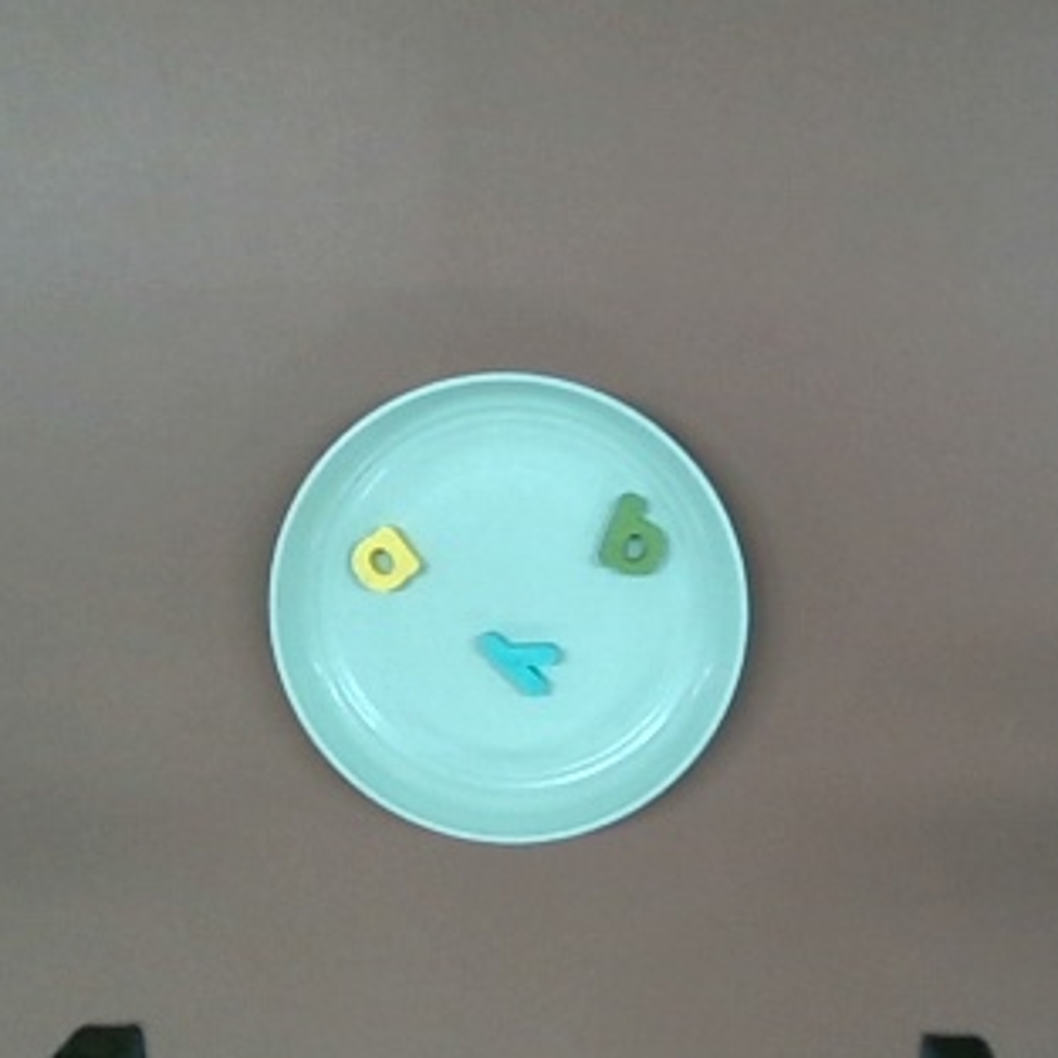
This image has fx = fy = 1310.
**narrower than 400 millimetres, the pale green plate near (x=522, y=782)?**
Yep

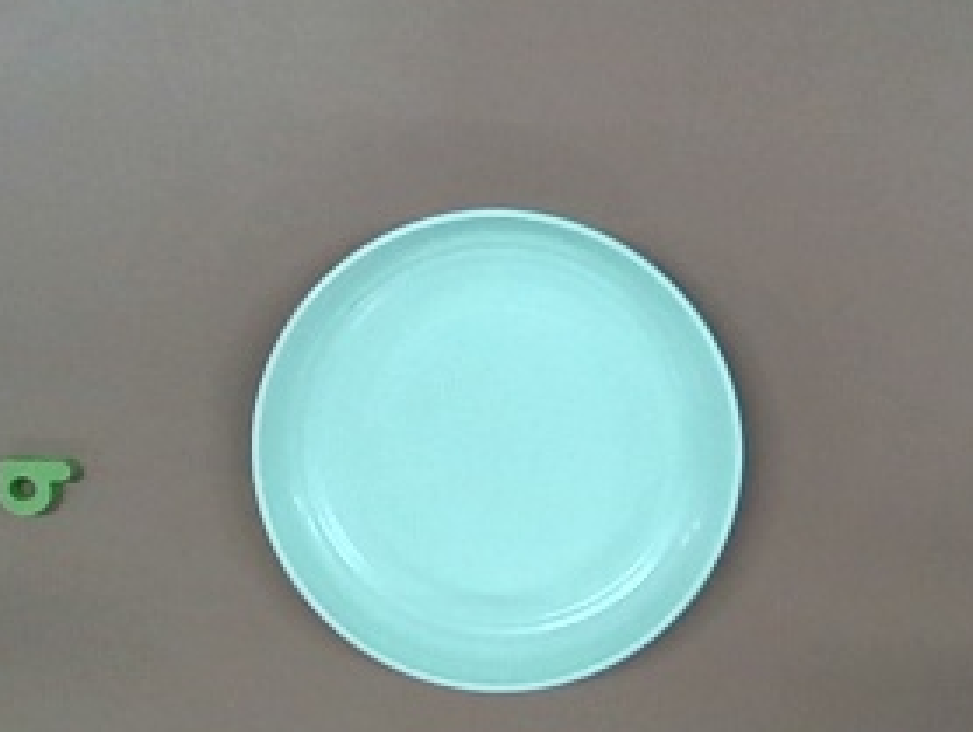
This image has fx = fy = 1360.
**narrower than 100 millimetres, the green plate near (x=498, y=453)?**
Nope

